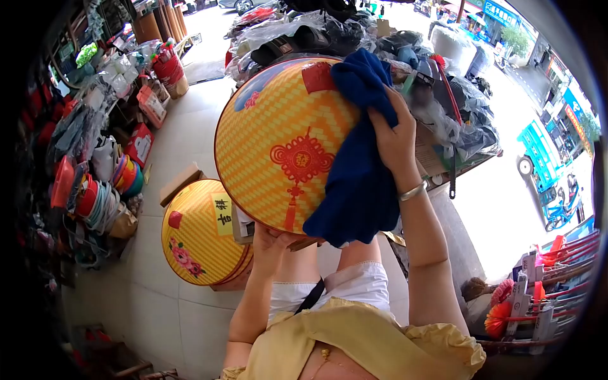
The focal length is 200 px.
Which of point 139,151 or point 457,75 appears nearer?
point 457,75

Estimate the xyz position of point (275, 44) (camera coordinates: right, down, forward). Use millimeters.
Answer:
(-105, -441, 494)

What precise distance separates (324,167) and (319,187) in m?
0.03

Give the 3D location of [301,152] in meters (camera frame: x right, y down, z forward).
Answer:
(-0.011, -0.043, 0.264)

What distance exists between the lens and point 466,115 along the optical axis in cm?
49.9

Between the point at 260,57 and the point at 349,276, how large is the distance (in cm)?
74.4

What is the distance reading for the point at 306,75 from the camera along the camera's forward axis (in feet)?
0.74

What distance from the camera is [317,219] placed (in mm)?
286

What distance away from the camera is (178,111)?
5.573 ft

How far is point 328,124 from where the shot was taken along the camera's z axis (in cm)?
24.7

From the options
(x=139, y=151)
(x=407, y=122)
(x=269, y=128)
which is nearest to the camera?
(x=407, y=122)

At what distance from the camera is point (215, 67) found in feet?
6.91

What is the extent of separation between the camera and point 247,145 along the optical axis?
0.969 feet

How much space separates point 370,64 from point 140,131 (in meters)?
2.11

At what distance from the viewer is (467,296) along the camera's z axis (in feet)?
3.59

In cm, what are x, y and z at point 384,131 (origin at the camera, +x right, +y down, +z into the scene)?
(10.0, -7.1, 23.9)

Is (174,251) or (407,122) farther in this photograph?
(174,251)

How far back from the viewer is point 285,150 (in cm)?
26.6

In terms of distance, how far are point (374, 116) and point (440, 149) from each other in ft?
1.44

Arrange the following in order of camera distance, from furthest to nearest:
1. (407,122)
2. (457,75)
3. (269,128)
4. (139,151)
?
(139,151), (457,75), (269,128), (407,122)

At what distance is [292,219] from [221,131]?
0.22m

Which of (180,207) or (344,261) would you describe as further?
(344,261)

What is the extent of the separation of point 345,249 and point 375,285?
0.692 feet
